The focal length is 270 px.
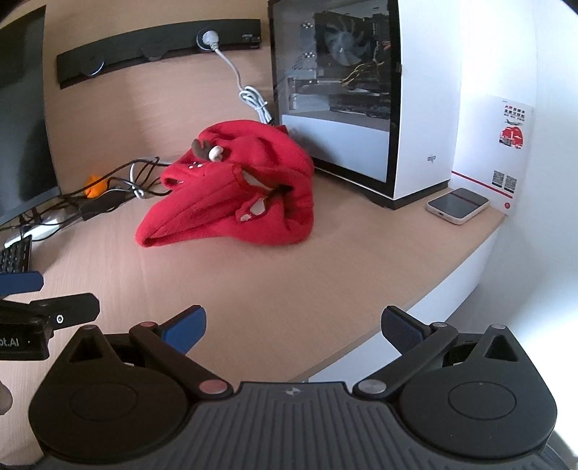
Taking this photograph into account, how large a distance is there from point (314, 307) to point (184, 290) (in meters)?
0.131

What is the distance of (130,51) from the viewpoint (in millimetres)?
363

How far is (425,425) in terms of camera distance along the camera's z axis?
1.65 inches

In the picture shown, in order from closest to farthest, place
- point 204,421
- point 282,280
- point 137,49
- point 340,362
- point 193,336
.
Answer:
point 204,421 < point 193,336 < point 340,362 < point 282,280 < point 137,49

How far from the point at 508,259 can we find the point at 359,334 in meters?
0.448

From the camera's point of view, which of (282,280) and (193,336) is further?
(282,280)

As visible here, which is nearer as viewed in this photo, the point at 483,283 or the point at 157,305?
the point at 157,305

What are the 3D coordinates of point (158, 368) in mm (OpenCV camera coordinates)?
(-41, 35, 66)

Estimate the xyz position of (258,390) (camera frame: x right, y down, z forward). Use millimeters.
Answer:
(-9, 33, 56)

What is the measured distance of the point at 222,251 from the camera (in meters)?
0.308

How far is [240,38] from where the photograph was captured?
47.8cm

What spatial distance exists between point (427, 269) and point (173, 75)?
61.5 centimetres

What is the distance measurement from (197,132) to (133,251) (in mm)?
362

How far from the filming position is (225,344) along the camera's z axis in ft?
0.663

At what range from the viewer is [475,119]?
15.76 inches

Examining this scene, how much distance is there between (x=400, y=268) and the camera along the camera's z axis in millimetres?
273

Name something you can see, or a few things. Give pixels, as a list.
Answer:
- tangled cables [137, 174]
- glass-sided computer case [336, 94]

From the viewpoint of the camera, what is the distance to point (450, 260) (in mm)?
286
